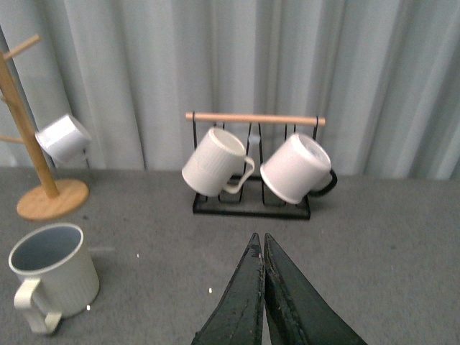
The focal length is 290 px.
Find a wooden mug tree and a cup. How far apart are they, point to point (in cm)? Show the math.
Wooden mug tree: pixel (58, 198), depth ≈ 58.1 cm
Cup: pixel (52, 269), depth ≈ 31.9 cm
Offset in the image plane ≈ 16.3 cm
Depth offset = 58.1 - 31.9 = 26.2 cm
Distance = √(offset in the image plane² + depth offset²) = √(16.3² + 26.2²) = 30.9 cm
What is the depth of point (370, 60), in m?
0.56
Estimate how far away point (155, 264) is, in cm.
44.6
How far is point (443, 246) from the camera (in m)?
0.48
